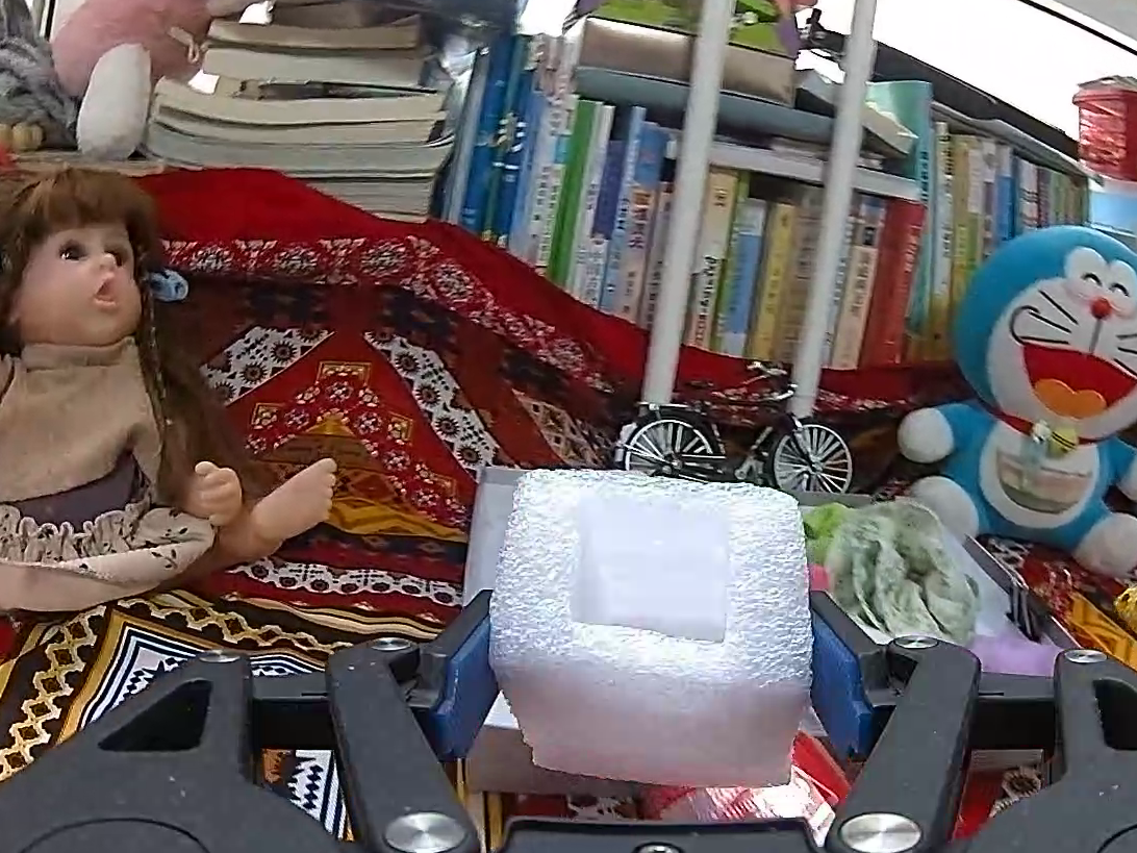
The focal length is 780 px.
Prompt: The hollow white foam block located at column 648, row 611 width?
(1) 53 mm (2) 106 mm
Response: 1

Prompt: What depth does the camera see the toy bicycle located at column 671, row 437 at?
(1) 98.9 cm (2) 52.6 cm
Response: 2

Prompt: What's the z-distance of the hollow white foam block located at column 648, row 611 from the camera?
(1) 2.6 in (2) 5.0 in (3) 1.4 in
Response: 2

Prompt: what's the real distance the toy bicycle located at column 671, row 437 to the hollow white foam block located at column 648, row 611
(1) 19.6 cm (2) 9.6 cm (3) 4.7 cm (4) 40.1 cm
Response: 4

